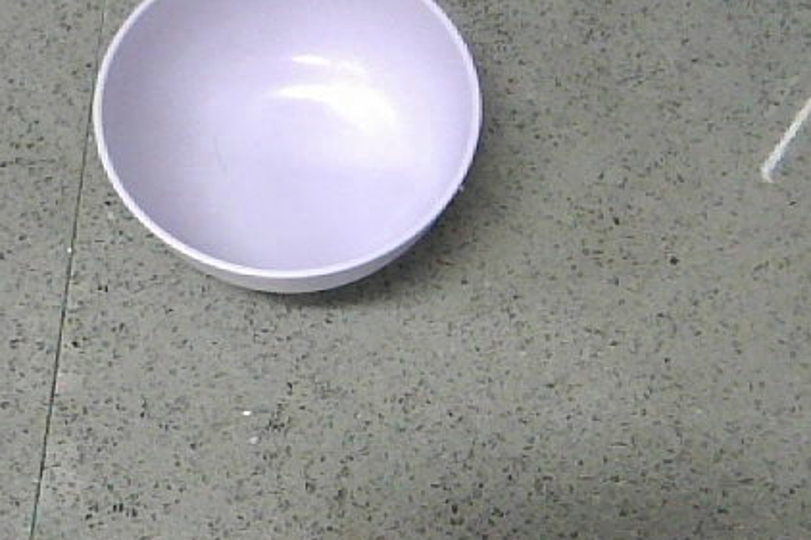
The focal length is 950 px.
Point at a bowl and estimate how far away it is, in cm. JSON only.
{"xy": [287, 104], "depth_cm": 37.9}
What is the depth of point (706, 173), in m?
0.389
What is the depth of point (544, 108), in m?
0.397
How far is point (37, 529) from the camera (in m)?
0.338
